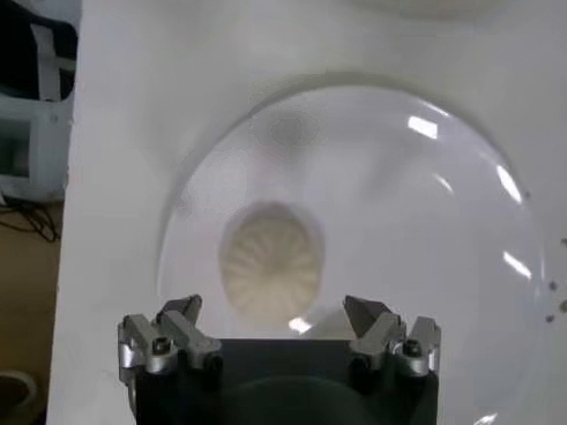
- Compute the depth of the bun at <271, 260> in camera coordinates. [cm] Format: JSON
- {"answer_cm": 27.3}
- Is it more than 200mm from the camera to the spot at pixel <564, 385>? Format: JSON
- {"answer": true}
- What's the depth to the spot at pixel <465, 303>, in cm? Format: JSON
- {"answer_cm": 33.9}
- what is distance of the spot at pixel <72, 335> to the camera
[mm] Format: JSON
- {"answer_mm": 299}
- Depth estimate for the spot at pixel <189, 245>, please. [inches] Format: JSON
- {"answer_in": 11.7}
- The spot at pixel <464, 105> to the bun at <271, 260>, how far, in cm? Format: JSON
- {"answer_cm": 22.4}
